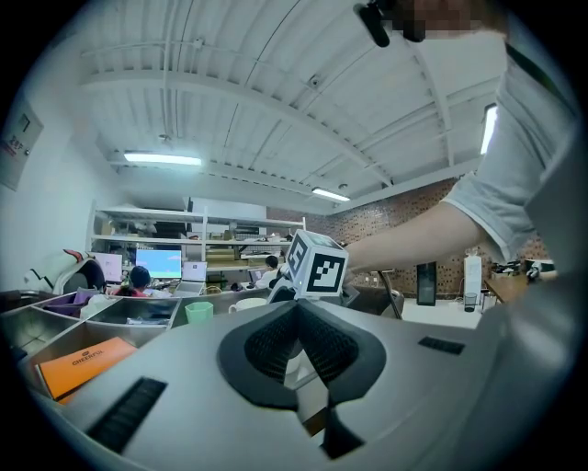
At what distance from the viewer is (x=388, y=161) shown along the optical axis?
88.40 inches

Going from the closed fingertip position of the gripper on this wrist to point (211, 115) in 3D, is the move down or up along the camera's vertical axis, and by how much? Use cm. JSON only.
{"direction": "up", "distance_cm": 149.8}

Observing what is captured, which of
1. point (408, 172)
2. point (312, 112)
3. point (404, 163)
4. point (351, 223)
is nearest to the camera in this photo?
point (312, 112)

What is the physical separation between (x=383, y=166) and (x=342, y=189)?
1.329 meters

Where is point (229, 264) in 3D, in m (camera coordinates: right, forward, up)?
(-1.049, 2.018, -0.502)

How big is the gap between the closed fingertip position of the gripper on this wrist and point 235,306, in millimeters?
306

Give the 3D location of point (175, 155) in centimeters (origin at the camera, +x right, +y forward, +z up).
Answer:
(-154.1, 130.1, 98.7)

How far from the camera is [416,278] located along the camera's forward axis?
94.29 inches

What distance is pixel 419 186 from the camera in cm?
246.6

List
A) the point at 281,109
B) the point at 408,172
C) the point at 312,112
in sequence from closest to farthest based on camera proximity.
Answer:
1. the point at 281,109
2. the point at 312,112
3. the point at 408,172

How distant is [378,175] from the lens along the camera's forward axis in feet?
8.224

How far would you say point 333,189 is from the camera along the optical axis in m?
3.626

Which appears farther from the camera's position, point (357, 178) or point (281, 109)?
point (357, 178)

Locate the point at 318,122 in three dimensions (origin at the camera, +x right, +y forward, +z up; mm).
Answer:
(294, 1518, 1442)

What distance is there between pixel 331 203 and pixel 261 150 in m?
2.908

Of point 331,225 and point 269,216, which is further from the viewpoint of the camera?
point 269,216

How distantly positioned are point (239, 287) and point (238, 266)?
0.386m

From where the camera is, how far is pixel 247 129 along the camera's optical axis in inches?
61.82

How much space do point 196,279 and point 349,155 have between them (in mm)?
2712

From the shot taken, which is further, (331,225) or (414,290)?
(331,225)

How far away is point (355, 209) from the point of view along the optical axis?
3.802 metres

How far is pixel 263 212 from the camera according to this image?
17.791 ft

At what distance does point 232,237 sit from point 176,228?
226.5cm

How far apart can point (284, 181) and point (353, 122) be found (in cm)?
181.6

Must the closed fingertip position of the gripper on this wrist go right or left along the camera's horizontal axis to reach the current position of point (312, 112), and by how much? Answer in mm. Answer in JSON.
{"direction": "right", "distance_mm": 202}

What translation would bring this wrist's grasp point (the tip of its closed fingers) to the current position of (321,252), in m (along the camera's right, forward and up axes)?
(0.024, 0.064, 0.028)

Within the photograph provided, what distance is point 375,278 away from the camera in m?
3.097
